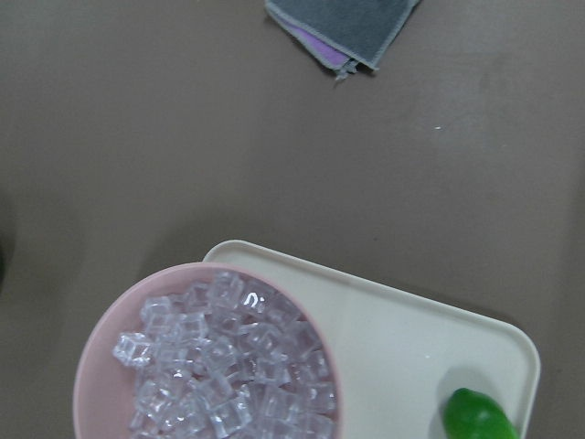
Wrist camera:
Of the spot at (478, 52) and the spot at (228, 372), the camera is closer to the spot at (228, 372).
From the lens, the spot at (105, 101) is about 458 mm away.
Straight-line distance, the spot at (221, 185) to the spot at (364, 286): 171 mm.
